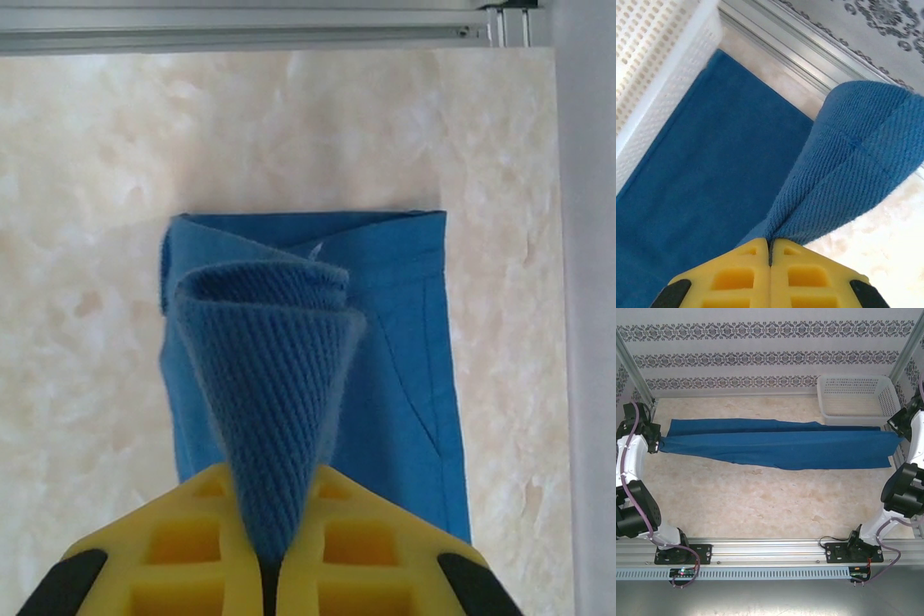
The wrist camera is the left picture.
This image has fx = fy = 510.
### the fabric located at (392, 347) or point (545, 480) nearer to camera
The fabric located at (392, 347), I think.

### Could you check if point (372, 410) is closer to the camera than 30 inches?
yep

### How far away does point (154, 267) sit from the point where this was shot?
Maybe 243 millimetres.

